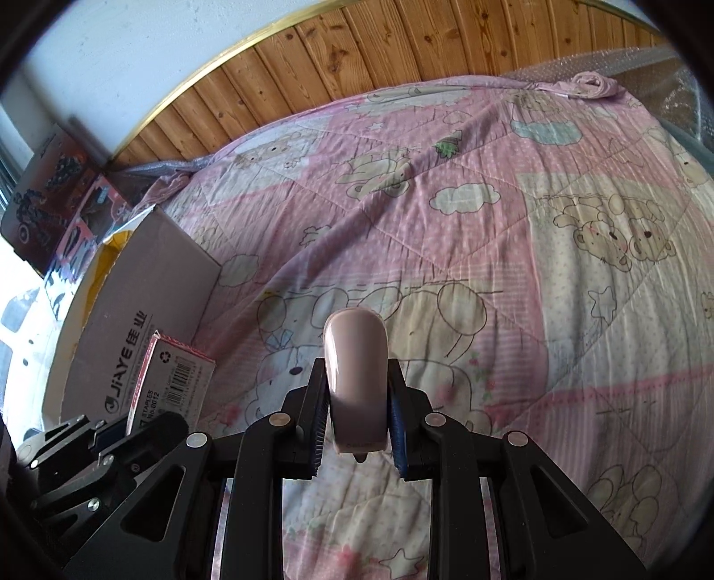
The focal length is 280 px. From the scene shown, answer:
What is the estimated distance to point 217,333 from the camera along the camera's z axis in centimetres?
26.1

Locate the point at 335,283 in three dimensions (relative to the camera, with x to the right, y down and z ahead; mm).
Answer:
(-15, -11, 237)

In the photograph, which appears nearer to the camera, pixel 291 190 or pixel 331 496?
pixel 331 496

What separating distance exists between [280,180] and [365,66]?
283mm

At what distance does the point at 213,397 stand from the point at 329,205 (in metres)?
0.235

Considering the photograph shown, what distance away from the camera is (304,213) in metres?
0.307

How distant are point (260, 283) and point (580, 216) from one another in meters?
0.323

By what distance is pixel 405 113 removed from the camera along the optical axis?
366 millimetres

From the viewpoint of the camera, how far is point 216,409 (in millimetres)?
214

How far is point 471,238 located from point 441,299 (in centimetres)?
6.3

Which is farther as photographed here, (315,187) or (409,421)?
(315,187)

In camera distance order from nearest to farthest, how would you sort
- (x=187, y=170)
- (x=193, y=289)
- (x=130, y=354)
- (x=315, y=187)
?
(x=130, y=354), (x=193, y=289), (x=315, y=187), (x=187, y=170)

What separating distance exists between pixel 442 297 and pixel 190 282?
10.12 inches

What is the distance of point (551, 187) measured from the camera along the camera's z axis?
8.06 inches

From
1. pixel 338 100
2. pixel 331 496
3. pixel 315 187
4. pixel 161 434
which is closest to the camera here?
pixel 161 434

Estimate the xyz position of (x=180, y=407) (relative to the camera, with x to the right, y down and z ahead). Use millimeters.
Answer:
(-91, 59, 115)

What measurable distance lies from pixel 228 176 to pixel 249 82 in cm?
21.5

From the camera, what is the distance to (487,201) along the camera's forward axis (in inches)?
8.76

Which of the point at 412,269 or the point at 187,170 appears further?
the point at 187,170

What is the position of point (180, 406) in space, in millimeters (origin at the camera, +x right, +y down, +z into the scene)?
(-91, 58, 115)

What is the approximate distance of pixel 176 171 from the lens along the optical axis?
598mm

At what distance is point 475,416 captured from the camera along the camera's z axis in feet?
0.478

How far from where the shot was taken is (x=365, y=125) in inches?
15.03
